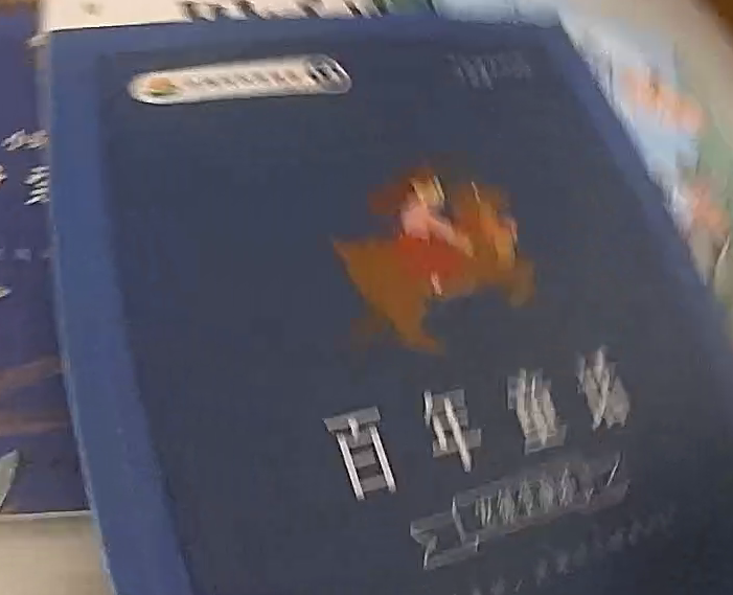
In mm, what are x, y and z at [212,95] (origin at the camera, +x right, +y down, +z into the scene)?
(-37, -50, 149)

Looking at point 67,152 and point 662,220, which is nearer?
point 67,152

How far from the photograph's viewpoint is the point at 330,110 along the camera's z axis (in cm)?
15.6

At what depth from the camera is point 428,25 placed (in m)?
0.185

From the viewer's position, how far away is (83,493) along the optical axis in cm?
10.9

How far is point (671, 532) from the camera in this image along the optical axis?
12.6 centimetres

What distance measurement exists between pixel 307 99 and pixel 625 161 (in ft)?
0.307

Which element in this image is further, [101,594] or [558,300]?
[558,300]

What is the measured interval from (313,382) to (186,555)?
40mm

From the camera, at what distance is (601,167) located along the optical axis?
17.4 centimetres

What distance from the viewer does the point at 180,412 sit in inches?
4.36

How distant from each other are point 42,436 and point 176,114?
0.255 ft

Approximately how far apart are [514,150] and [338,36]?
58 millimetres

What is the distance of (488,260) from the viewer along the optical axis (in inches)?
5.75

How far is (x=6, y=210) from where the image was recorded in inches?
5.15

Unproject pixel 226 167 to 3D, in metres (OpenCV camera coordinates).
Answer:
(-0.031, -0.029, 0.139)

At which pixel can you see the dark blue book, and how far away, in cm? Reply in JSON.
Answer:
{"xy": [402, 413], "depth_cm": 12.2}

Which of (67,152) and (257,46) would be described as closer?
(67,152)
